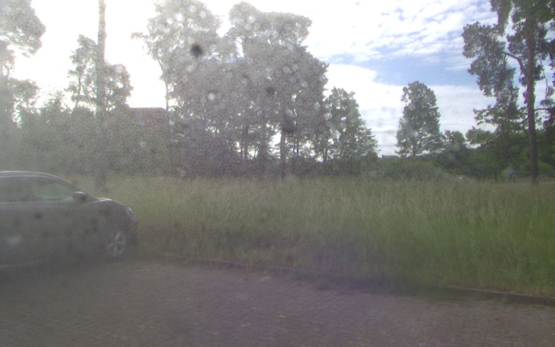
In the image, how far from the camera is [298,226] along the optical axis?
9.01 m

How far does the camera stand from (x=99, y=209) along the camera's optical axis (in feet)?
25.9

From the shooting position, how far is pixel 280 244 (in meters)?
8.74

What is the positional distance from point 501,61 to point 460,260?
42234mm

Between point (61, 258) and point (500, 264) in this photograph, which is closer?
point (500, 264)

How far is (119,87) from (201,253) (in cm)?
6373

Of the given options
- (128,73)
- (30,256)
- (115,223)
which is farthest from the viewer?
(128,73)

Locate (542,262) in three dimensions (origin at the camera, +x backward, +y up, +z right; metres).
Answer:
(-6.50, -1.13, 3.51)

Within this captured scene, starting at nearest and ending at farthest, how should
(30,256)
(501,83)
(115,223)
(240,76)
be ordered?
(30,256)
(115,223)
(501,83)
(240,76)

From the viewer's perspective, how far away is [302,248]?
25.7 ft

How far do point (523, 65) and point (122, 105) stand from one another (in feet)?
166

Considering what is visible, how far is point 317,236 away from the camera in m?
8.01

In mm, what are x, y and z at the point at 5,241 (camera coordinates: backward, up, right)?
(-6362, -907, -3803)

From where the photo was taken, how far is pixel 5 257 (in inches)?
250

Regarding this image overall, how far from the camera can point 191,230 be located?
9090 millimetres

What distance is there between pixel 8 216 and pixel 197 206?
18.1ft

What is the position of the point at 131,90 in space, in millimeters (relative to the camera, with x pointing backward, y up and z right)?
(-66459, 11414, -21024)

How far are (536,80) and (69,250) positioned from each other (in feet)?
147

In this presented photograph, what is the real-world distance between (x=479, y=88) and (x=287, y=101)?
77.8 ft

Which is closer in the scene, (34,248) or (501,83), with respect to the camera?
(34,248)

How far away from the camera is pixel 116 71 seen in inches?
2651

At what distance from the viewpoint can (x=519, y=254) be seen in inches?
271

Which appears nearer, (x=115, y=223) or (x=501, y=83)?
(x=115, y=223)
